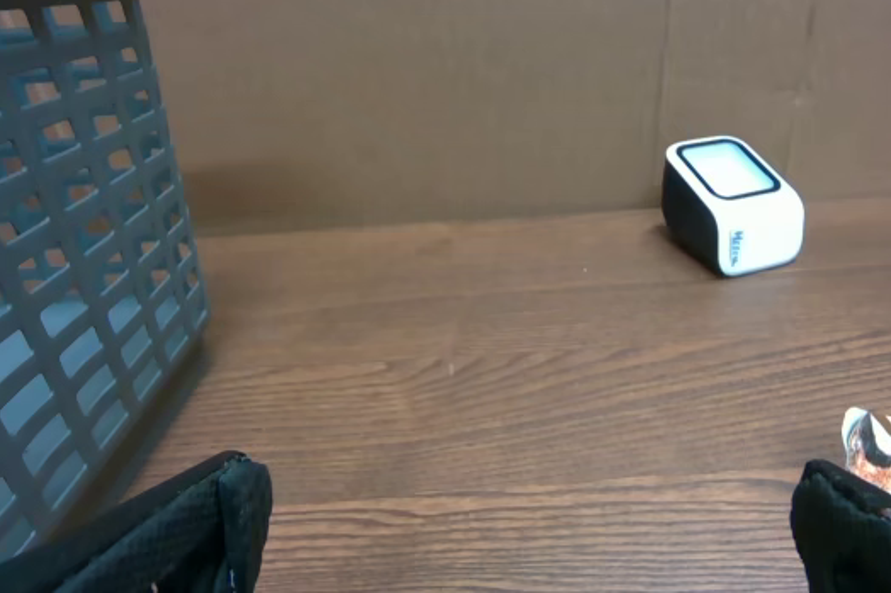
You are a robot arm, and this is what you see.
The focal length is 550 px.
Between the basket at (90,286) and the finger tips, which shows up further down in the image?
the finger tips
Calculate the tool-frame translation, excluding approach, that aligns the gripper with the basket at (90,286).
0.211 m to the left, 0.044 m down
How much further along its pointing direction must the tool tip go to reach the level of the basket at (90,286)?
~0.168 m
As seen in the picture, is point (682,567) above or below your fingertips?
below
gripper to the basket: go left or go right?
left
